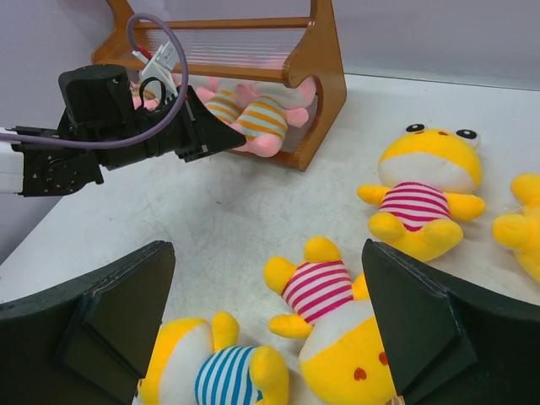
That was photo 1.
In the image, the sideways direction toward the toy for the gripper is right.
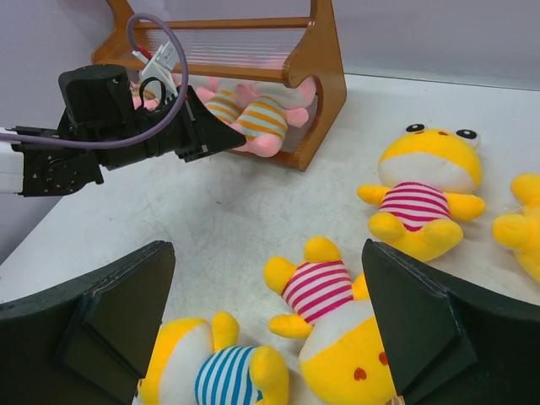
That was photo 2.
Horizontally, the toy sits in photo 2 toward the right.
